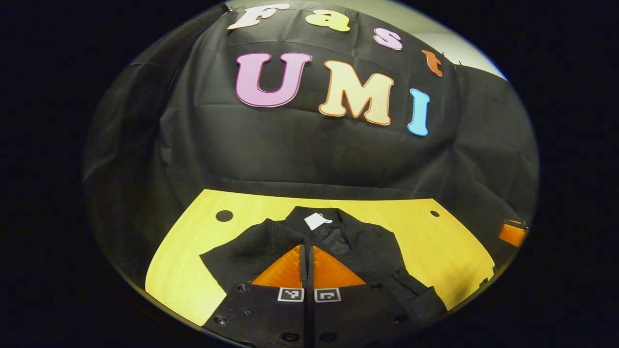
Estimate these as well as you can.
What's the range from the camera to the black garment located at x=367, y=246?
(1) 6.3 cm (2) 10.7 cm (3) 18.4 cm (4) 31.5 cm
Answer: (4)
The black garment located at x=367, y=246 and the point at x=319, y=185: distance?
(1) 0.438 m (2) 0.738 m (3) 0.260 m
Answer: (1)
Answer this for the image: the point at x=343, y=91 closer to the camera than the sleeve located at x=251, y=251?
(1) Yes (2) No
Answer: (2)
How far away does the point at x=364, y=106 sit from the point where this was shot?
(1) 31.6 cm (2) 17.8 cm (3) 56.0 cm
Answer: (3)
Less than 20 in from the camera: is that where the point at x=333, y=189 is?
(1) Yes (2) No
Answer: (2)
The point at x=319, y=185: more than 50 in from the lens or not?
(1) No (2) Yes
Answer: (1)
